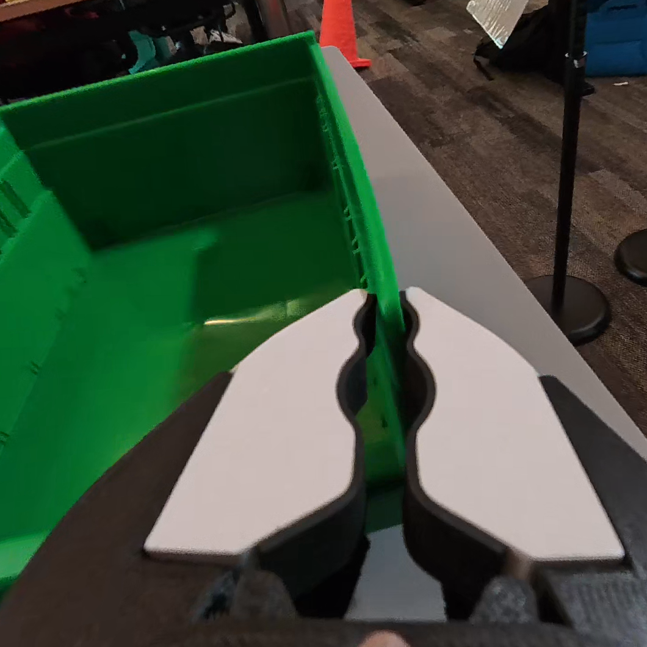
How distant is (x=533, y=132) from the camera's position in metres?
1.86

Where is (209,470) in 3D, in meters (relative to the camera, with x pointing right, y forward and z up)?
(-0.017, 0.079, -0.023)

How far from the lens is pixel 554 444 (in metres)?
0.08

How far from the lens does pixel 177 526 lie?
71 mm

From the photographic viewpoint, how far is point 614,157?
160.1 cm

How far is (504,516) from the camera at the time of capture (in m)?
0.07

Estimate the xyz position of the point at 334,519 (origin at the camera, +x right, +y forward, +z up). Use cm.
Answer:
(0.2, 7.1, -2.8)

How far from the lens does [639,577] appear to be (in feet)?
0.19

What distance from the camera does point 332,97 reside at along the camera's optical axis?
223 mm

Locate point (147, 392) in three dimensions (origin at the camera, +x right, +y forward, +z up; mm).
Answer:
(-86, 264, -35)

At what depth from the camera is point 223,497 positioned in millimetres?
74

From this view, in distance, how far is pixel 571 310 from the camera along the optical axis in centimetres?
111.9
